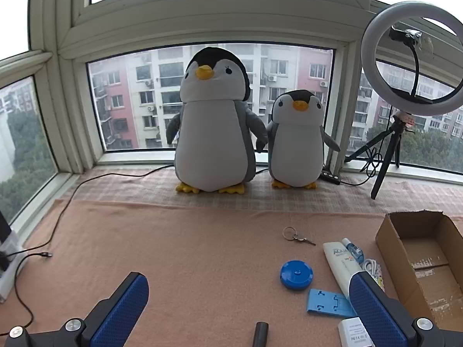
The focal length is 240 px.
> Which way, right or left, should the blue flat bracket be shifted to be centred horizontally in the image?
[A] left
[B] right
[A] left
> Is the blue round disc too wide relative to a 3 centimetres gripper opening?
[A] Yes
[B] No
[A] Yes
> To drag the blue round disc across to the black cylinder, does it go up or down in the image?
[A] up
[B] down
[B] down
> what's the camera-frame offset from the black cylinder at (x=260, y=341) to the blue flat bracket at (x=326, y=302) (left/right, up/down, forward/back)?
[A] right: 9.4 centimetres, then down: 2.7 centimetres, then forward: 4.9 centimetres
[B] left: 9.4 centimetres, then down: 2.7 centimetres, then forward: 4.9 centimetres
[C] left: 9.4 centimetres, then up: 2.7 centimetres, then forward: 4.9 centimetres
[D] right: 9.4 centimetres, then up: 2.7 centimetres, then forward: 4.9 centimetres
[D] right: 9.4 centimetres, then up: 2.7 centimetres, then forward: 4.9 centimetres
